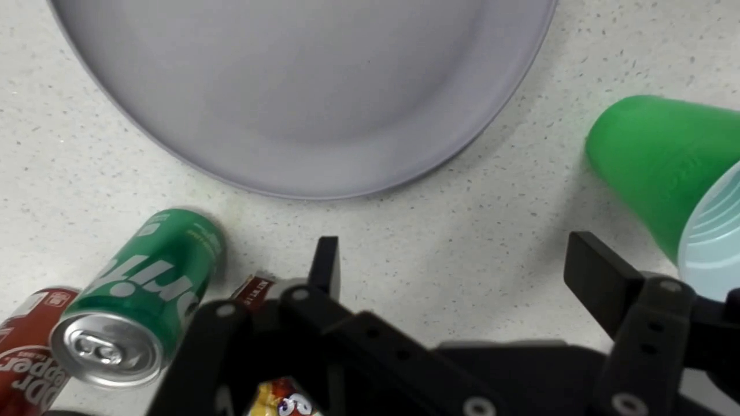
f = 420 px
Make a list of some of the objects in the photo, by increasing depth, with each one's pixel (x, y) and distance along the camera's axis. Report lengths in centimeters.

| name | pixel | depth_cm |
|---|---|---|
| green plastic cup | [674, 163] | 19.6 |
| green soda can | [129, 323] | 20.2 |
| dark red soda can | [30, 379] | 25.5 |
| gray plate | [313, 99] | 25.5 |

